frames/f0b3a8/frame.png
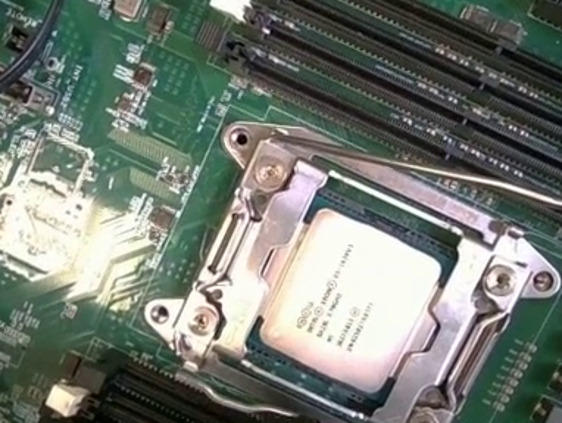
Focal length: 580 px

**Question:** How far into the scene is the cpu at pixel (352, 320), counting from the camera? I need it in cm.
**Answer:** 15.8 cm

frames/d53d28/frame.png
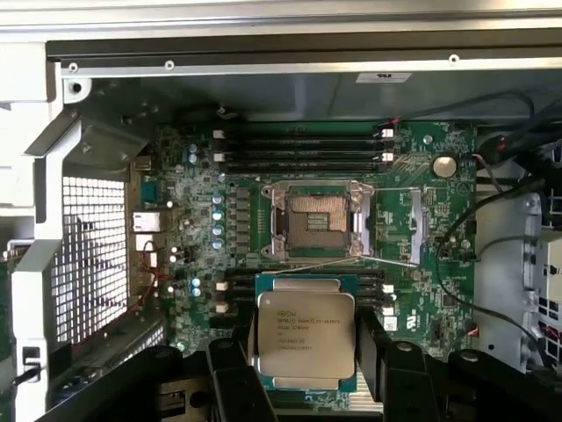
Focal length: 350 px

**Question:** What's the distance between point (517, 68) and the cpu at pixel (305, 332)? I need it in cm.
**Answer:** 15.7 cm

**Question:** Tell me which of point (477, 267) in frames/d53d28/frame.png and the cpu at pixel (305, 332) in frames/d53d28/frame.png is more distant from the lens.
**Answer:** Point (477, 267) in frames/d53d28/frame.png

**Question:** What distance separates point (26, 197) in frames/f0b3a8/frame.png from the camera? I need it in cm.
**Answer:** 16.7 cm

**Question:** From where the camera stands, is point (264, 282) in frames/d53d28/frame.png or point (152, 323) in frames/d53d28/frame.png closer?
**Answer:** Point (264, 282) in frames/d53d28/frame.png

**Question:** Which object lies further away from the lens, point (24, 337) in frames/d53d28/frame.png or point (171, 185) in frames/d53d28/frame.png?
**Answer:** Point (171, 185) in frames/d53d28/frame.png

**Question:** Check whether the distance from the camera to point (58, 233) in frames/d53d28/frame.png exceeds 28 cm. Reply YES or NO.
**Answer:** NO

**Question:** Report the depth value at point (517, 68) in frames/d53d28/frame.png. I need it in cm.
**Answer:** 16.2 cm

